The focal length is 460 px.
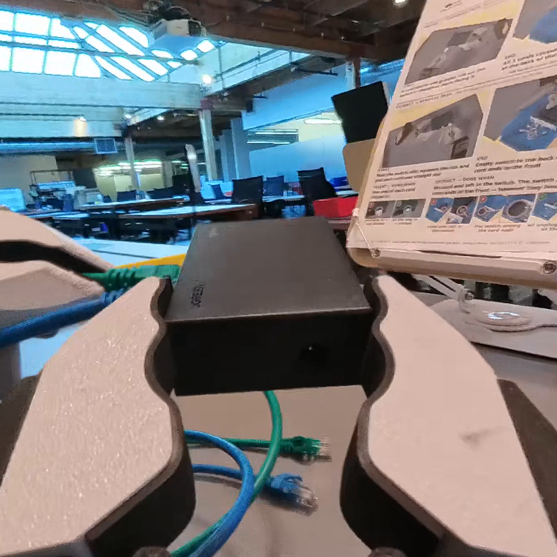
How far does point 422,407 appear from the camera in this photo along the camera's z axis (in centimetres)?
8.3

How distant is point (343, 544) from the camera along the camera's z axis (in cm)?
24.2

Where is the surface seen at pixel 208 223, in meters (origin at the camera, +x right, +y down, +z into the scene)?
(-0.027, -0.020, 0.177)

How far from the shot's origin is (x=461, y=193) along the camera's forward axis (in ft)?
1.689

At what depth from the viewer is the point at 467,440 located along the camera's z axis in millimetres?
76

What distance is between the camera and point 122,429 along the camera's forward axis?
76 millimetres

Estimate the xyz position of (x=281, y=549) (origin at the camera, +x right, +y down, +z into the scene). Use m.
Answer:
(0.001, 0.150, 0.241)

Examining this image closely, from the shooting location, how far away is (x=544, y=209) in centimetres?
44.3

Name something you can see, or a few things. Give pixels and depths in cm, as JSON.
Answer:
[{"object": "switch", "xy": [264, 297], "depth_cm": 12.2}]

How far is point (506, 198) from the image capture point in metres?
0.476

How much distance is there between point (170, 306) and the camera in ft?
0.388
